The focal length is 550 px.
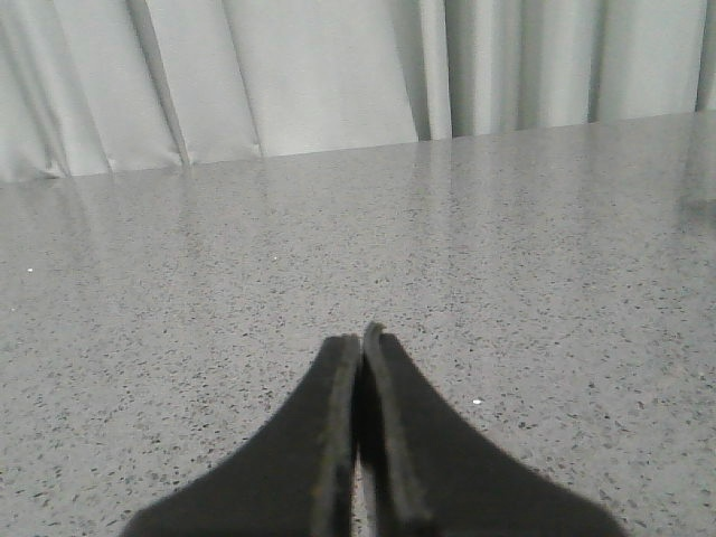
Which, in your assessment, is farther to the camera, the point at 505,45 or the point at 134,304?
the point at 505,45

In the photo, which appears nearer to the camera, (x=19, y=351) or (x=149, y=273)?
(x=19, y=351)

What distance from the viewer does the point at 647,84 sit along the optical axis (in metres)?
0.693

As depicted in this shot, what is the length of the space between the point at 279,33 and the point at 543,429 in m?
0.544

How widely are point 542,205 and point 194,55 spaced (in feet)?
1.359

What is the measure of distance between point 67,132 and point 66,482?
54.4 centimetres

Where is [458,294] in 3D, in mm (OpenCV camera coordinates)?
(58, 30, 319)

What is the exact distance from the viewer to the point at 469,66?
674 mm

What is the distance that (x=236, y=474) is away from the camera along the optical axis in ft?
0.219

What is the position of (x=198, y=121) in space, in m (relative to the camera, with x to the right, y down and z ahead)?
(-0.189, -0.144, 0.649)

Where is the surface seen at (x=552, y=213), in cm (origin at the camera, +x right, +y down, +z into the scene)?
(14.8, -2.3, 42.2)

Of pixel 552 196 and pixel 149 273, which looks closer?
pixel 149 273

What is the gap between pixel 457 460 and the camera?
0.232 ft

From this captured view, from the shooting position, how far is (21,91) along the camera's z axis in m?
0.633

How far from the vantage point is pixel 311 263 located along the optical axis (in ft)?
1.242

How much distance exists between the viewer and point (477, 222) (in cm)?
42.2

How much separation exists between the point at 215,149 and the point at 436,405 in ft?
2.051

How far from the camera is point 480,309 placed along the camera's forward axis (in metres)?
0.302

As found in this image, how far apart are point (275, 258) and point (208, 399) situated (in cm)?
15.2

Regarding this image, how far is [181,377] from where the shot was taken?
0.884ft

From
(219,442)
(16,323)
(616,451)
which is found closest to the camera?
(616,451)

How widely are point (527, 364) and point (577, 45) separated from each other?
1.733 ft

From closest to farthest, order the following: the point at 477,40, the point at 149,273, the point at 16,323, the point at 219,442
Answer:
the point at 219,442 → the point at 16,323 → the point at 149,273 → the point at 477,40
